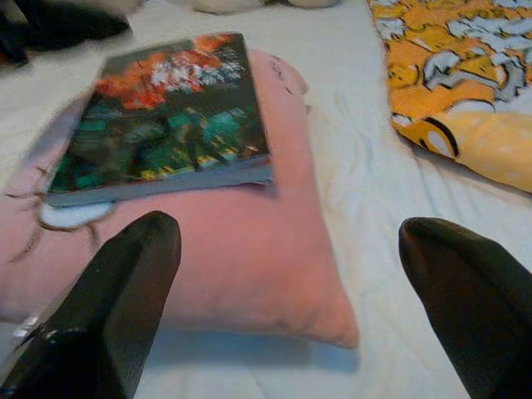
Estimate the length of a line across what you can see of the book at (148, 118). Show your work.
True size: about 14.5 cm
Endpoints: (75, 127), (258, 106)
Size in pixels = sqrt((258 - 75)^2 + (127 - 106)^2) = 184 px
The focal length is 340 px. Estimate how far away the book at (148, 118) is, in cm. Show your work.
Depth = focal length * true size / size in pixels = 340 * 14.5 / 184 = 26.8 cm
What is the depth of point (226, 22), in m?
0.940
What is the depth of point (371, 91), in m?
0.544
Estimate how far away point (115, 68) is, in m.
0.326
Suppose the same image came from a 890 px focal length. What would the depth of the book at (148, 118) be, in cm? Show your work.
Depth = focal length * true size / size in pixels = 890 * 14.5 / 184 = 70.1 cm
